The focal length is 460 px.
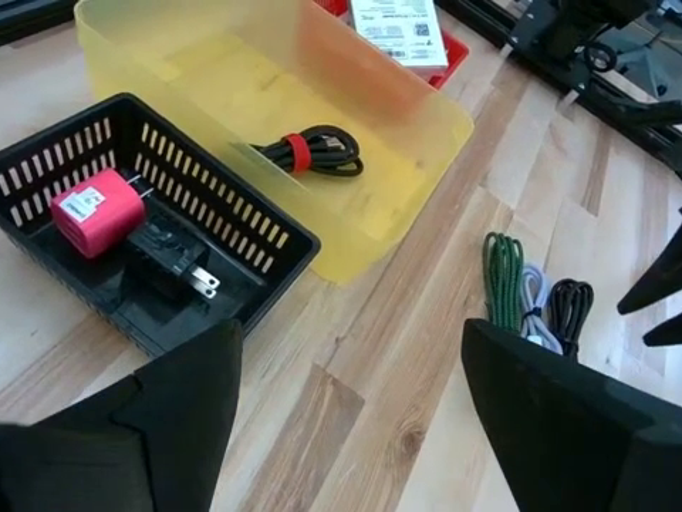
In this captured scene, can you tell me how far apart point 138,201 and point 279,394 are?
140 millimetres

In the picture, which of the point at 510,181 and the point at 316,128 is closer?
the point at 316,128

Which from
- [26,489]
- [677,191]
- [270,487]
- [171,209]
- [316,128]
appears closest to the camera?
[26,489]

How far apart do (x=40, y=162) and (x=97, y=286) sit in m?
0.074

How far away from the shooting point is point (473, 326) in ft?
0.341

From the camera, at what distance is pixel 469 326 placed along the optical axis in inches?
4.19

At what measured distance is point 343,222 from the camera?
10.80 inches

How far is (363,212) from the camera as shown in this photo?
37.4 centimetres

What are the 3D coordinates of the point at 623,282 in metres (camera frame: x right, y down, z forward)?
(0.277, 0.026, 0.466)

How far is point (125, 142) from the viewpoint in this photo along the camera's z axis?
287 millimetres

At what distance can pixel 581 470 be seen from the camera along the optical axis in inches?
2.69

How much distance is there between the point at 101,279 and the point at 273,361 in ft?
0.370

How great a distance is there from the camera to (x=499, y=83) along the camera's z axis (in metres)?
0.592

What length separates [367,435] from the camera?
0.278 m

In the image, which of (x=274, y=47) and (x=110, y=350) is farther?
(x=274, y=47)

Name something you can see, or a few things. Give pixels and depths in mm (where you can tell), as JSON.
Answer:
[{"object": "black basket", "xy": [29, 179], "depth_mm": 240}, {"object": "pink-red block", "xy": [90, 215], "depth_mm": 244}, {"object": "red tie", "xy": [297, 152]}]

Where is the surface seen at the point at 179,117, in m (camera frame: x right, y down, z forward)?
(-0.102, -0.087, 0.284)

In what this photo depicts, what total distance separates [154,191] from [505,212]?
1.047 ft
